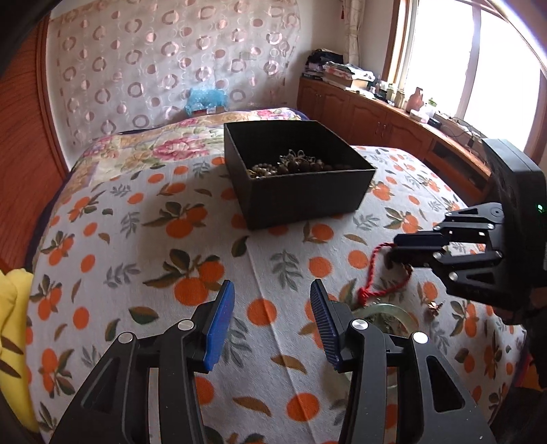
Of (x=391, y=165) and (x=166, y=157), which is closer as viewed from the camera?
(x=391, y=165)

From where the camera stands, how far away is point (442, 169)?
36.16 inches

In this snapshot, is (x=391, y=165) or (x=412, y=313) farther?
(x=391, y=165)

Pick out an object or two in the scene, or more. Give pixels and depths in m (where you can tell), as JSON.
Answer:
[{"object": "red cord bracelet", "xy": [363, 294]}, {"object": "pale green jade bangle", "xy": [391, 311]}, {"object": "floral bed", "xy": [154, 147], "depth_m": 0.894}, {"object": "black box", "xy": [301, 181], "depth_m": 0.163}]

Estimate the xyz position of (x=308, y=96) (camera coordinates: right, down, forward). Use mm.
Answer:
(358, -1384, 1799)

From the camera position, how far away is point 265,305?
5.72 inches

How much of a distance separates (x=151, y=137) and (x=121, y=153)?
0.205 metres

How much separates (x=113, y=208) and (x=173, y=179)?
0.084 metres

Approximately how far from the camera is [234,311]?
0.140 m

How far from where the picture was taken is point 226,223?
0.636ft

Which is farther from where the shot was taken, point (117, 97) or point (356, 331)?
point (117, 97)

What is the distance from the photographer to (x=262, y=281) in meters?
0.158

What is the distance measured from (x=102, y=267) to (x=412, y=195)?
0.398 meters

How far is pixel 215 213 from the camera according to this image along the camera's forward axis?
0.201 m

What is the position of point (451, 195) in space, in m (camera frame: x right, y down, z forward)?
(0.350, -0.072, 0.299)

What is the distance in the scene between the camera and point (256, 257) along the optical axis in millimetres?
172

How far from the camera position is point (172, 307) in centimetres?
13.4

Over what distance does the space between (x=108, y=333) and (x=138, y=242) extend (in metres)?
0.089
